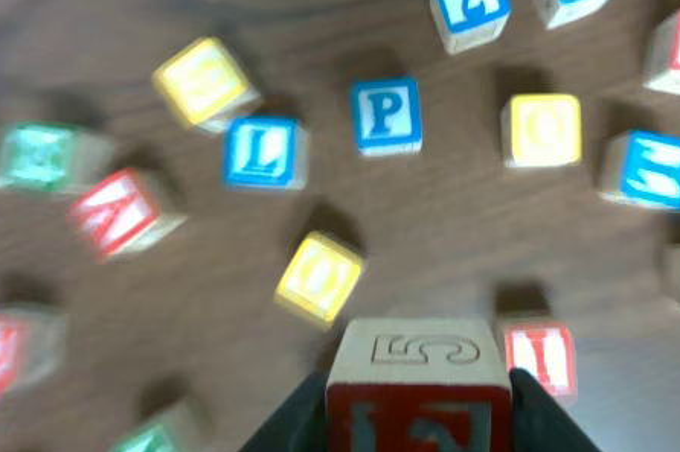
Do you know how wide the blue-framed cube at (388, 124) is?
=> Something like 30 millimeters.
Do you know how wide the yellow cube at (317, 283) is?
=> Something like 30 millimeters.
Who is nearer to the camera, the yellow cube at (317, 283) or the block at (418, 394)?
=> That would be the block.
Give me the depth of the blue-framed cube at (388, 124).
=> Around 224 millimeters.
